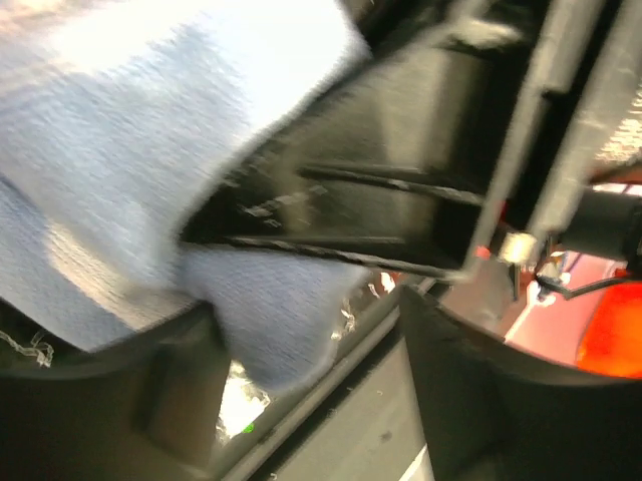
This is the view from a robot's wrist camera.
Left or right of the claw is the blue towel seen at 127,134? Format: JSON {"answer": "left"}
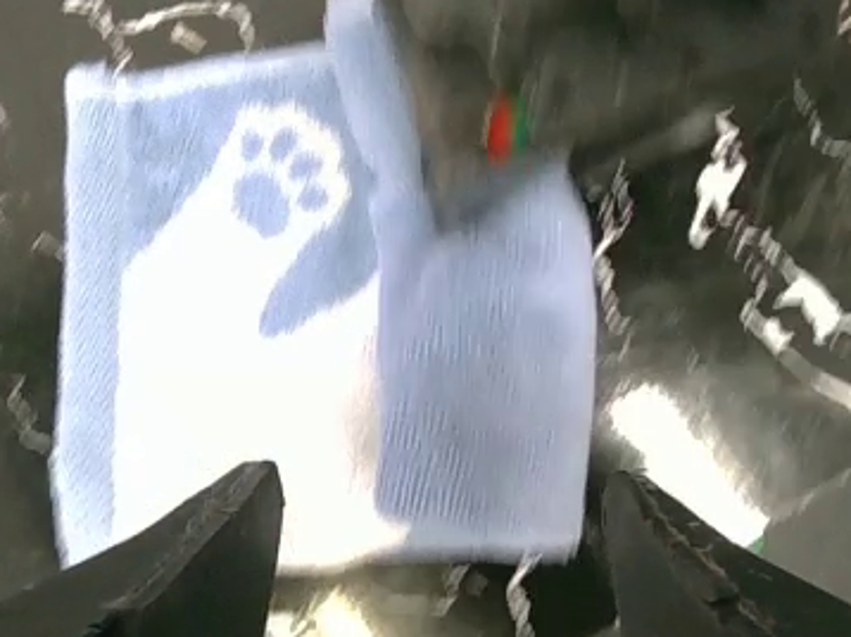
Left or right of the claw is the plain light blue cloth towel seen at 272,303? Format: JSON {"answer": "left"}
